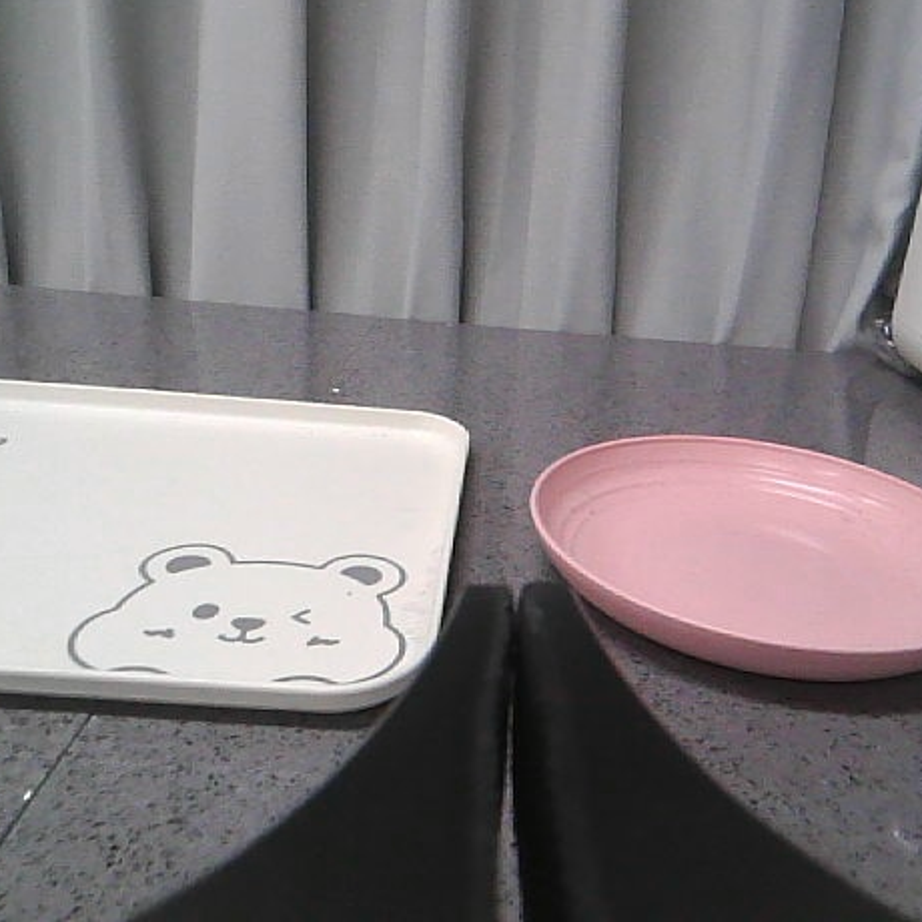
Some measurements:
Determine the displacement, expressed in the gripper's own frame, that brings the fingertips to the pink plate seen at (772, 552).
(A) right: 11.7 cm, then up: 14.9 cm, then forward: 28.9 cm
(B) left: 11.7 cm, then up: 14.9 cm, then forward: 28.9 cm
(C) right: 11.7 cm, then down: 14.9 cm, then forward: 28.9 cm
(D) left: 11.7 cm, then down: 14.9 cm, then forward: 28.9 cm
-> C
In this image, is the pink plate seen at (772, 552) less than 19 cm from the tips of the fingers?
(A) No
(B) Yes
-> A
